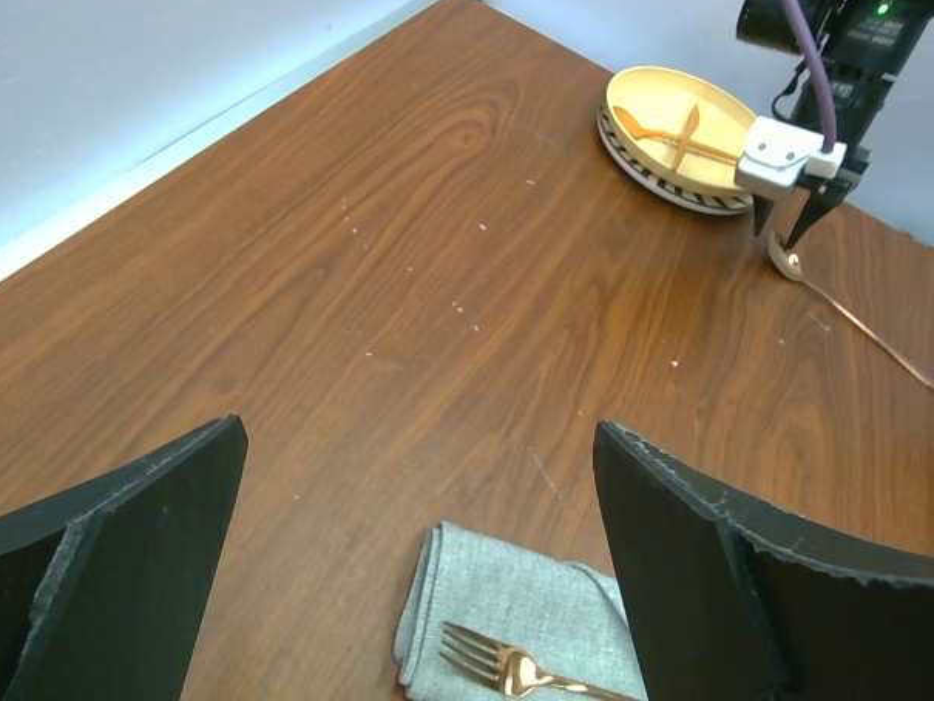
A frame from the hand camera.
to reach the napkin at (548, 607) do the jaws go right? yes
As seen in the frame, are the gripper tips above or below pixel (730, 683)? above
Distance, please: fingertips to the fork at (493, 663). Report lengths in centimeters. 21.9 cm
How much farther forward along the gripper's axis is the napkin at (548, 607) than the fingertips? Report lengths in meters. 0.028 m
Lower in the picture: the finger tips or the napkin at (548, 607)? the napkin at (548, 607)
